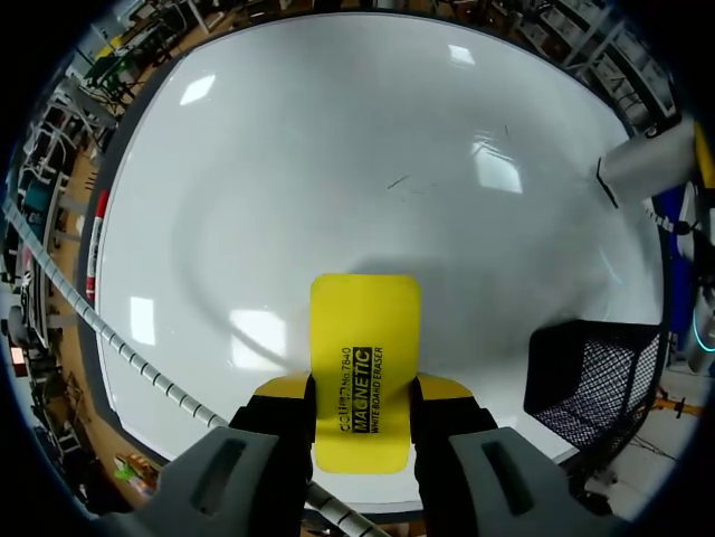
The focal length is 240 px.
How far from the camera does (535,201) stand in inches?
5.96

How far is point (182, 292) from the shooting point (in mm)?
143

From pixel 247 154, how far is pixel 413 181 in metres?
0.130

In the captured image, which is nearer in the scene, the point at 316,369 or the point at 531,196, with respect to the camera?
the point at 316,369

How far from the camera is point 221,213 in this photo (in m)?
0.148

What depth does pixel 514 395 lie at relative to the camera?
5.40 inches

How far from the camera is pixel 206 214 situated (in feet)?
0.487

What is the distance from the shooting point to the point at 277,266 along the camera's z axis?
14.5 centimetres

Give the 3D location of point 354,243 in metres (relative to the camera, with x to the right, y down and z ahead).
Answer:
(-0.005, -0.019, 0.147)

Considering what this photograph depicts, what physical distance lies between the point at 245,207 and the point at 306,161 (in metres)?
0.055

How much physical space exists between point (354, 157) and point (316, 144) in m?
0.031

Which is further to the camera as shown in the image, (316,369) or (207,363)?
(207,363)

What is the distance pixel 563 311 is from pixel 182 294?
309 millimetres

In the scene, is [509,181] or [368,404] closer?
[368,404]

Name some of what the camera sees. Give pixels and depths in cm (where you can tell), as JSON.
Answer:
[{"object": "eraser", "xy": [365, 329], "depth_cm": 9.4}, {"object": "whiteboard", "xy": [336, 134], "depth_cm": 15.4}, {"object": "basket", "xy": [581, 382]}]

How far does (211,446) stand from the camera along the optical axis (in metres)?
0.041

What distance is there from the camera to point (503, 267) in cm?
14.6

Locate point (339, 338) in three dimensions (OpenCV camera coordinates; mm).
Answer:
(-10, 26, 94)
